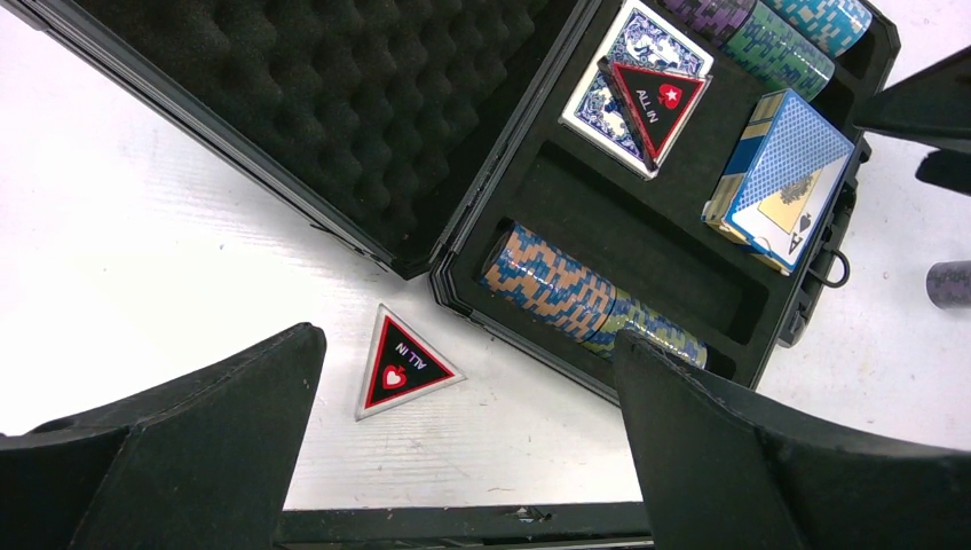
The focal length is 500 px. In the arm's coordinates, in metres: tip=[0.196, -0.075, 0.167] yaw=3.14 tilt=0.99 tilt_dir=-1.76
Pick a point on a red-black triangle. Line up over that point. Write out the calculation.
Red-black triangle: pixel (655, 94)
Going straight down, the gripper lands at: (407, 327)
Offset right in the picture ≈ 0.131 m
Offset up in the picture ≈ 0.134 m
Picture right, in the arm's axes = (cos(yaw), sin(yaw)) = (cos(3.14), sin(3.14)) = (-1.000, 0.002)
Picture up, in the arm's axes = (-sin(yaw), cos(yaw)) = (-0.002, -1.000)
Move = offset right * picture right + offset up * picture up = 0.131 * (-1.000, 0.002) + 0.134 * (-0.002, -1.000) = (-0.131, -0.134) m
New position = tip + move = (0.196, -0.075) + (-0.131, -0.134) = (0.065, -0.209) m
Length of the move = sqrt((-0.131)^2 + (-0.134)^2) = 0.187 m
Already lined up (within 0.02 m)? 0.187 >= 0.02, so no
